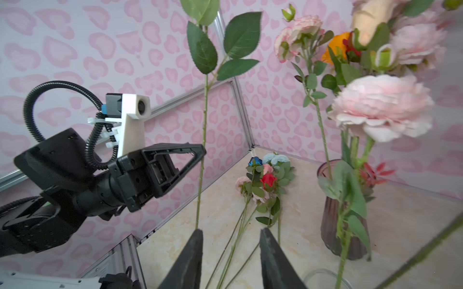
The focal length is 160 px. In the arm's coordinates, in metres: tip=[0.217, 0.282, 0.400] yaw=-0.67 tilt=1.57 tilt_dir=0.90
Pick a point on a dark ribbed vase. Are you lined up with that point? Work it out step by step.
Dark ribbed vase: at (357, 250)
Where the gripper would land if it went straight down: below the picture
Offset right in the picture ≈ 0.191 m
Offset up in the picture ≈ 0.162 m
Picture right, in the arm's axes = (cos(yaw), sin(yaw)) = (cos(-0.67), sin(-0.67)) = (0.784, -0.621)
Picture up, in the arm's axes = (-sin(yaw), cos(yaw)) = (0.621, 0.784)
Move = offset right × picture right + offset up × picture up = 0.191 × (0.784, -0.621) + 0.162 × (0.621, 0.784) = (0.250, 0.008) m
Target = tip + move = (0.217, 0.282) + (0.250, 0.008) = (0.467, 0.290) m
Distance to move = √(0.250² + 0.008²) = 0.250 m
Lined up (within 0.02 m)? 0.250 ≥ 0.02, so no
